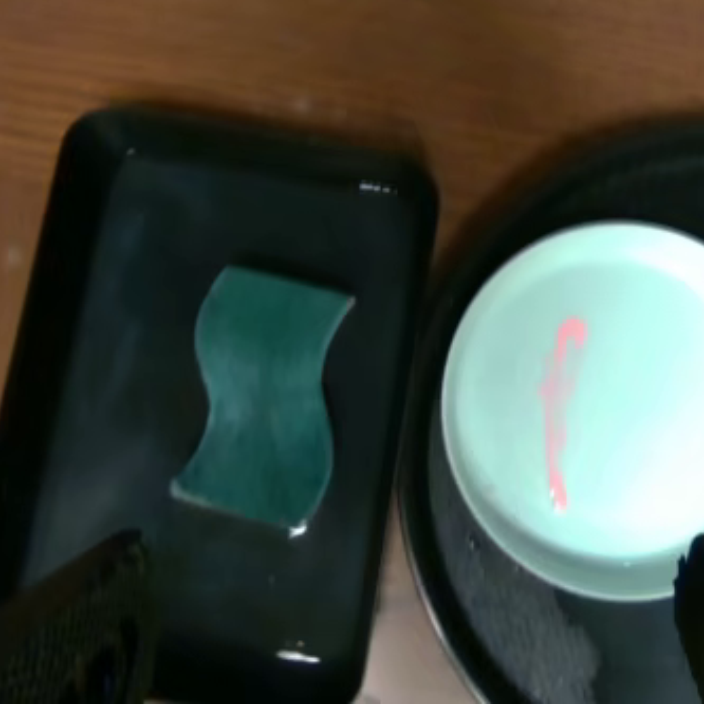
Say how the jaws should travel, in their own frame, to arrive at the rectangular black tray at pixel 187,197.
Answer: left: 126 millimeters; down: 29 millimeters; forward: 293 millimeters
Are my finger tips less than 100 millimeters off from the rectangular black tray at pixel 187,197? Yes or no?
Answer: no
